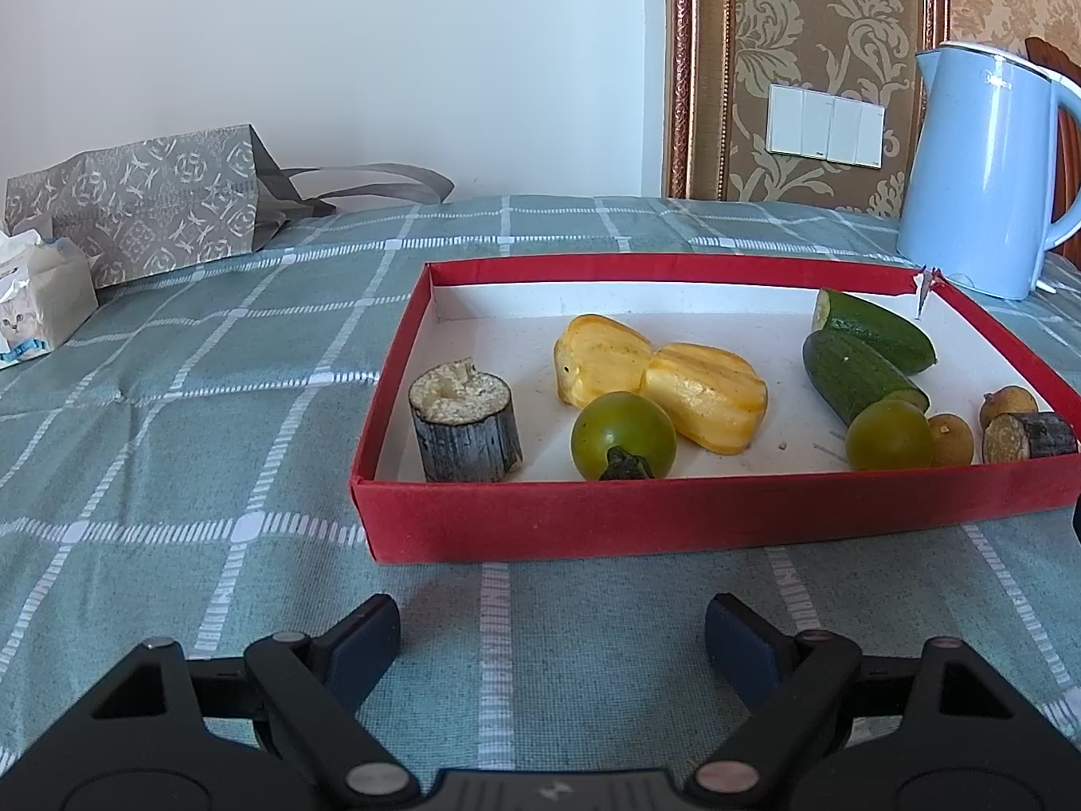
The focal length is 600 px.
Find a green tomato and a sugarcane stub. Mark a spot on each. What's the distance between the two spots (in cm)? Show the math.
Green tomato: at (623, 435), depth ≈ 18.7 cm
Sugarcane stub: at (466, 429), depth ≈ 18.8 cm
Offset in the image plane ≈ 5.0 cm
Depth offset = 18.8 − 18.7 = 0.1 cm
Total distance = √(offset in the image plane² + depth offset²) = √(5.0² + 0.1²) = 5.0 cm
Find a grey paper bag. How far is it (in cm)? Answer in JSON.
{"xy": [147, 201], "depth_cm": 39.7}
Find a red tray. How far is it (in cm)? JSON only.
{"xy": [721, 516], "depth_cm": 17.1}
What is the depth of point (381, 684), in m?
0.146
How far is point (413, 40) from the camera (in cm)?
59.3
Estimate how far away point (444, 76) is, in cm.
62.7
